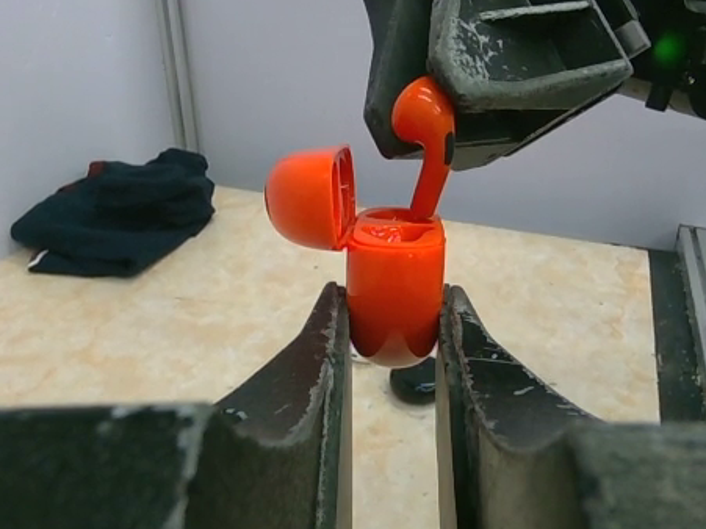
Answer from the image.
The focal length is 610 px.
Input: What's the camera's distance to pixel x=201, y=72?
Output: 91.3 cm, roughly.
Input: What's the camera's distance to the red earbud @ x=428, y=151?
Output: 12.9 cm, roughly.
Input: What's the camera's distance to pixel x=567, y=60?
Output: 16.7 cm, roughly.
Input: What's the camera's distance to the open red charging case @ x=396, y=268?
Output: 11.7 cm, roughly.
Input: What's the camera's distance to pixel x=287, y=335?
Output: 58.4 cm, roughly.
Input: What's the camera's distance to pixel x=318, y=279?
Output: 67.2 cm, roughly.
